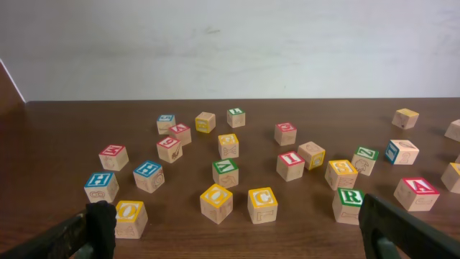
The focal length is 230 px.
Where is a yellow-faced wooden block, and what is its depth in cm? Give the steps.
Pixel: (131, 216)
Edges: (130, 238), (132, 201)
Span in pixels = sqrt((132 - 130)**2 + (238 - 201)**2) = 37 px
True span ~ 4.2 cm
Depth = focal length * true span / span in pixels = 230 * 4.2 / 37 = 26.1 cm
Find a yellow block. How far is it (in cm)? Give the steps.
Pixel: (262, 196)
Edges: (251, 199), (273, 195)
Span in pixels = sqrt((273 - 251)**2 + (199 - 195)**2) = 22 px
True span ~ 2.9 cm
Depth = focal length * true span / span in pixels = 230 * 2.9 / 22 = 30.3 cm
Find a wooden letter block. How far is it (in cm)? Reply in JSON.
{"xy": [415, 194], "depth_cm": 29.2}
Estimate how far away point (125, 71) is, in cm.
60.2
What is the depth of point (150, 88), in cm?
62.4
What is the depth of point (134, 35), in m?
0.556
